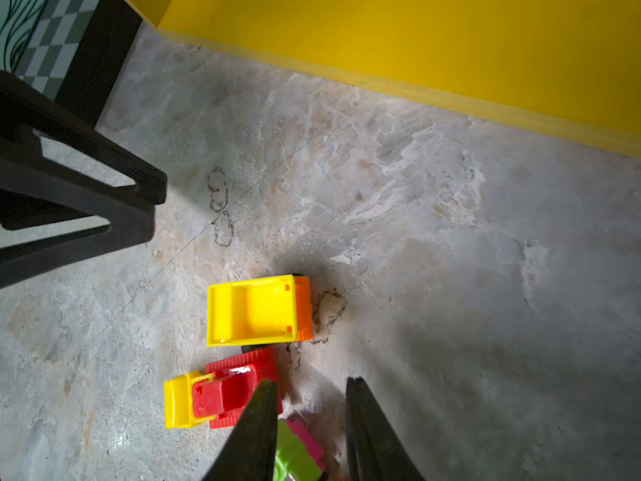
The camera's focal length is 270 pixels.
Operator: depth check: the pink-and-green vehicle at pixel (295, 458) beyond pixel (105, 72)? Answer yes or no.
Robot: No
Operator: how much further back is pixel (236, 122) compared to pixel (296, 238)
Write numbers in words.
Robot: Four centimetres
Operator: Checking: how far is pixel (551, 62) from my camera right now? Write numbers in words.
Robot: Eleven centimetres
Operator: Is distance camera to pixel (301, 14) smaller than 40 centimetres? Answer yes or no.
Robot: Yes
